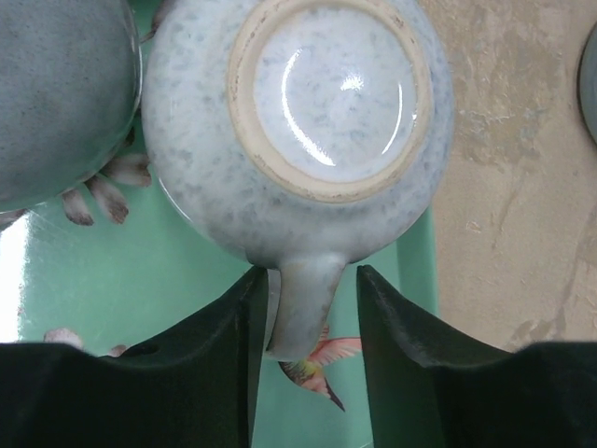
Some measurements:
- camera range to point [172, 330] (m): 0.087
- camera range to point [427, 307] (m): 0.191
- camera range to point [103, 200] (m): 0.169
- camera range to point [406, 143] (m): 0.102
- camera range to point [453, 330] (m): 0.084
